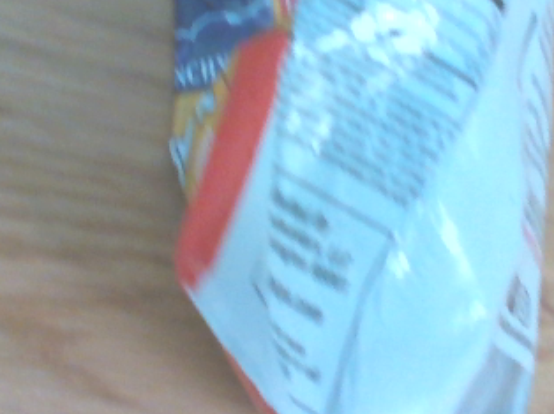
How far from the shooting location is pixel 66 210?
21.9 cm

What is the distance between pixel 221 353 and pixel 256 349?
0.073m

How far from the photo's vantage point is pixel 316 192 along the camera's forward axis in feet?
0.498

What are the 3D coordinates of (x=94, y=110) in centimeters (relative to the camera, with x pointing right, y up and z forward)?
(-3.9, 2.1, 22.7)

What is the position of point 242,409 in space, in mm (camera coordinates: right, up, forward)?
(-7, -43, 231)

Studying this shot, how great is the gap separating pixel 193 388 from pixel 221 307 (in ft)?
0.227

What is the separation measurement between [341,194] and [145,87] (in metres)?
0.093

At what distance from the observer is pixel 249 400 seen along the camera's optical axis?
232 millimetres

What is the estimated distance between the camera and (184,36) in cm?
23.0

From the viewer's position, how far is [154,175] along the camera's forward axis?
0.231 metres

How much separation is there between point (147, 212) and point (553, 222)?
117mm

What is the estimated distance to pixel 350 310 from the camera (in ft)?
0.507

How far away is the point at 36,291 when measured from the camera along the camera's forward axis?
8.38 inches

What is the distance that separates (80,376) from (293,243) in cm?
8.0

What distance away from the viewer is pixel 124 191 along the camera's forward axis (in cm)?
22.7

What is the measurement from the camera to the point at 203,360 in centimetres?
22.8

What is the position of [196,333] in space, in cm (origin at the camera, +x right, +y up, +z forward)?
(-1.7, -2.7, 22.9)
